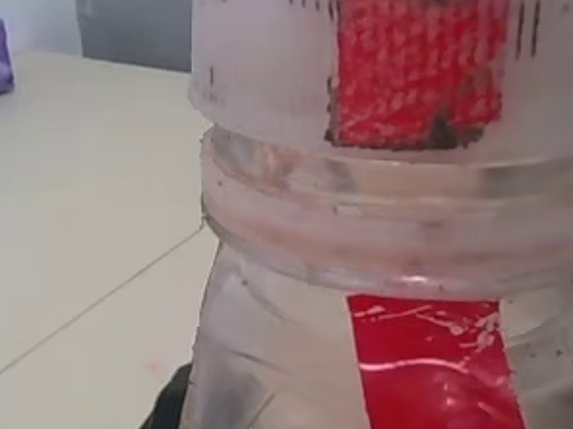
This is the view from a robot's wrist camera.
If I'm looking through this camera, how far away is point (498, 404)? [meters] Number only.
0.058
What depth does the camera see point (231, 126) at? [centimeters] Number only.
6.3
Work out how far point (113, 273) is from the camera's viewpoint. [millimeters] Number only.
382
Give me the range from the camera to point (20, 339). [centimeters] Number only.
32.8
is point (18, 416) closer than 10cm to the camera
No
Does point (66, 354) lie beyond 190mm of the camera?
Yes
